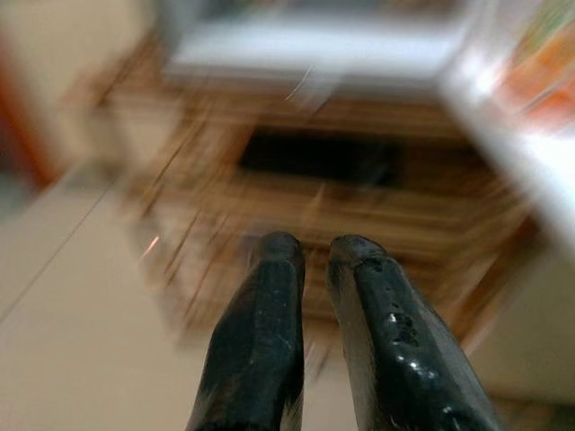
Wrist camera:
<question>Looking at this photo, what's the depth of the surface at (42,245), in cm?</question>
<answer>97 centimeters</answer>
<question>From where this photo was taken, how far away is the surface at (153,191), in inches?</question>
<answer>25 inches</answer>
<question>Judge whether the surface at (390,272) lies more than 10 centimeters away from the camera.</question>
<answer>no</answer>
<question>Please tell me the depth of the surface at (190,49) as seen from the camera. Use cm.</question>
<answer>44 centimeters</answer>
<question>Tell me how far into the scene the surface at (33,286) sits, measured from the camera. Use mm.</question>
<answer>875 millimeters</answer>
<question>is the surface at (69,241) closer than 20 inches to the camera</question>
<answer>no</answer>
